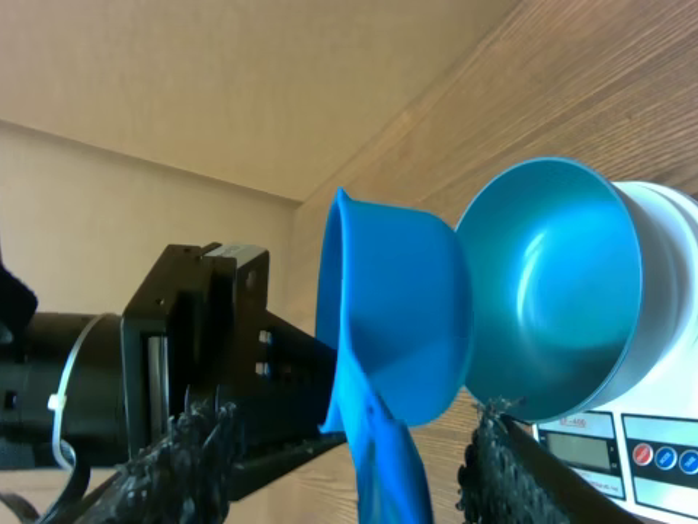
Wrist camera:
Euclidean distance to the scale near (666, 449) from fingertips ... 277 millimeters
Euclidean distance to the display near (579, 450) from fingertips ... 304 millimeters
